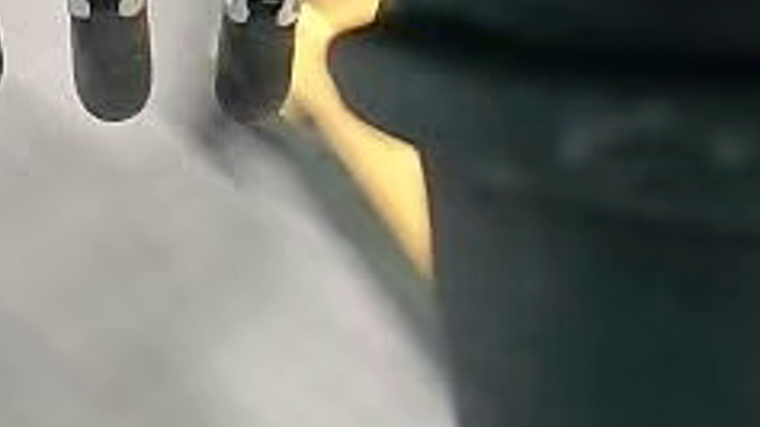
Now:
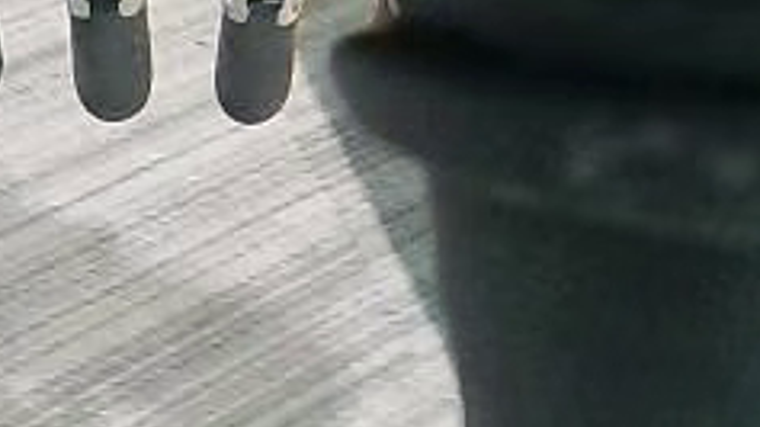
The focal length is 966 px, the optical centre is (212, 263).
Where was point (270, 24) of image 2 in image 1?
on the gripper
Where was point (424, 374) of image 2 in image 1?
out of view
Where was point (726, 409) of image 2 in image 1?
on the gripper
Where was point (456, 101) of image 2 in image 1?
on the gripper
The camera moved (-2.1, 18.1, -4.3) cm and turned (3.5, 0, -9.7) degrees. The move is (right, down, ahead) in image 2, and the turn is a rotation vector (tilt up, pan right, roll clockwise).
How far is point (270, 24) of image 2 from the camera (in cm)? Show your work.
Same point in image 1: it moves with the camera, so can't triangulate
Depth ≈ 17.5 cm
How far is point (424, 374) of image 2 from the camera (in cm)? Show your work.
Same point in image 1: out of view, so can't triangulate
Depth ≈ 63.6 cm
